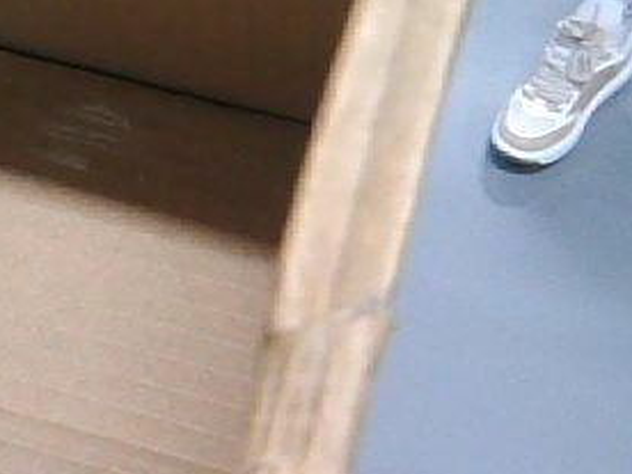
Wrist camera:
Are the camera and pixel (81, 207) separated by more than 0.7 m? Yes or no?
no
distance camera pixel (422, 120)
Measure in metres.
0.109 m
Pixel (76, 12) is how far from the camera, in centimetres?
29.9 cm
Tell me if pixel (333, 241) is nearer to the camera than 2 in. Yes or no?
no
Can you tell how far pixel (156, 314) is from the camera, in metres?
0.312 m
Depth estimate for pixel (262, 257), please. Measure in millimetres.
326 mm
